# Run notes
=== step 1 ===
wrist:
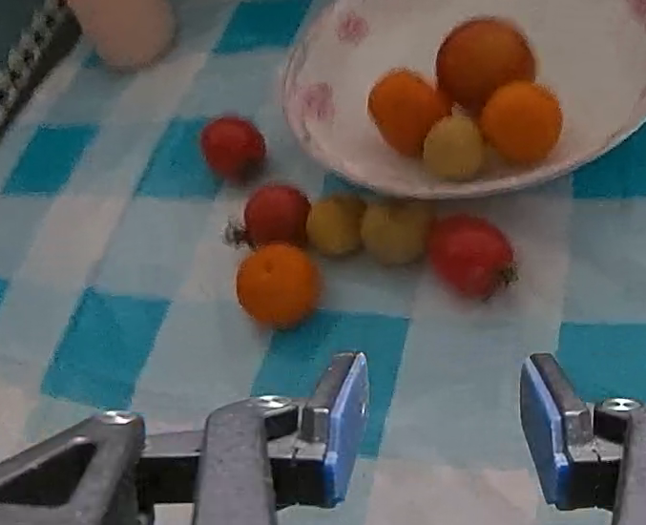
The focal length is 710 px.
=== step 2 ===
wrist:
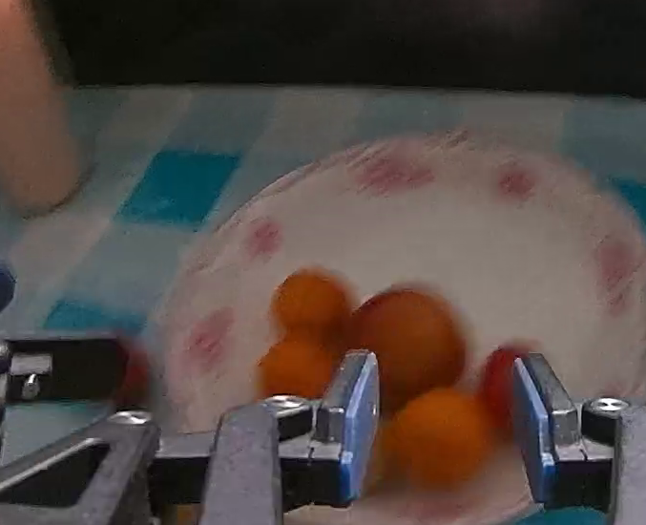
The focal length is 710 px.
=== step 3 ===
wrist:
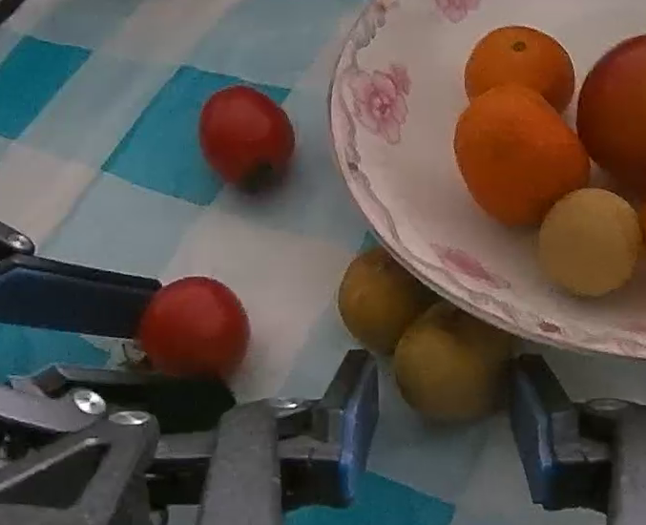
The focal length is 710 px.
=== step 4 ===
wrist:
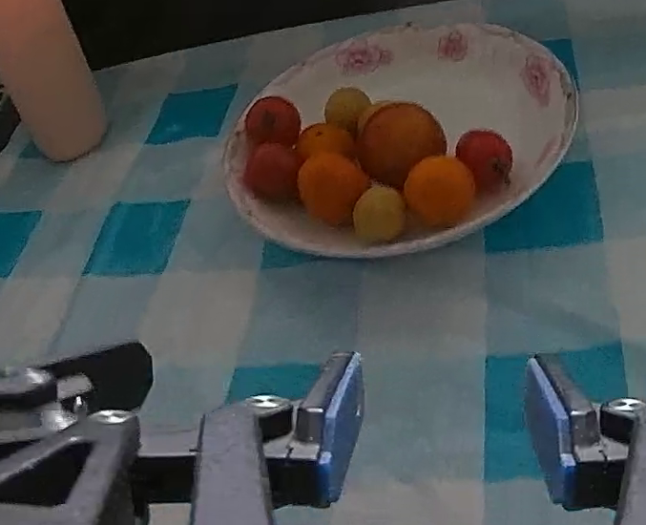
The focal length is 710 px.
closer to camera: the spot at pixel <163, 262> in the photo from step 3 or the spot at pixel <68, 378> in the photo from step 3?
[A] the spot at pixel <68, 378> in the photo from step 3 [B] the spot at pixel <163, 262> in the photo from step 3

A

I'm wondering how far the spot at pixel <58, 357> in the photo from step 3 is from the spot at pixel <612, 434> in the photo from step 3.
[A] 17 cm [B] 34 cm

A

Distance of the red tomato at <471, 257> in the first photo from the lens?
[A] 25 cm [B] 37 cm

A

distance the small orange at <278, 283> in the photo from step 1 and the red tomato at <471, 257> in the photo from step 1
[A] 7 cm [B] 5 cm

A

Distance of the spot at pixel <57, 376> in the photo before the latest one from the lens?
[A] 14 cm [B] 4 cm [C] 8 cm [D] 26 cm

A

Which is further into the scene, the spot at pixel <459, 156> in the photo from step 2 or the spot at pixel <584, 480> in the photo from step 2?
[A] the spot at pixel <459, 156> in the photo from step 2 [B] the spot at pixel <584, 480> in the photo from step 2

A

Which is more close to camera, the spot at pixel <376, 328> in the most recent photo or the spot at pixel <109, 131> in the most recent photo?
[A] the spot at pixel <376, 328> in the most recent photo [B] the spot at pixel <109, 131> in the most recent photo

A

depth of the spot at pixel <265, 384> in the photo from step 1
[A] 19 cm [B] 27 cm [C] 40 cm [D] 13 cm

B

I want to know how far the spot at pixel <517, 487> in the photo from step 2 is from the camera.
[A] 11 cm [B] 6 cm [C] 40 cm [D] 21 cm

D

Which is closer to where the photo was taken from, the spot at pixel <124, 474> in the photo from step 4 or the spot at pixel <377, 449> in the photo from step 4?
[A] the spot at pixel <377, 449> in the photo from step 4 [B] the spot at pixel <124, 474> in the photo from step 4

B

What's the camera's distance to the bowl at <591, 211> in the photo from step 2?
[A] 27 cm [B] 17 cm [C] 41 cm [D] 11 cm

A

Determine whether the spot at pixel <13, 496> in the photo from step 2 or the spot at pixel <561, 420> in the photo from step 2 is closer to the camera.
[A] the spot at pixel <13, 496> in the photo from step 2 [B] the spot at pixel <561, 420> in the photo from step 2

A

